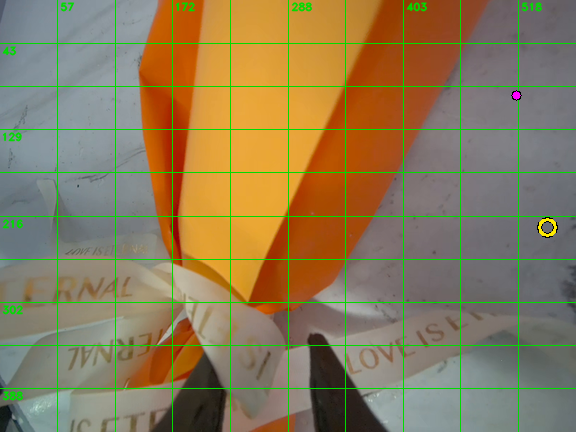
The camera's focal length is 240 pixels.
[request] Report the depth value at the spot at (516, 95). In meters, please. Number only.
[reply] 0.137
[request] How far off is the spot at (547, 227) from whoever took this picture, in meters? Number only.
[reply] 0.130
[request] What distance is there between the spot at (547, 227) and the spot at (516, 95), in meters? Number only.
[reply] 0.065
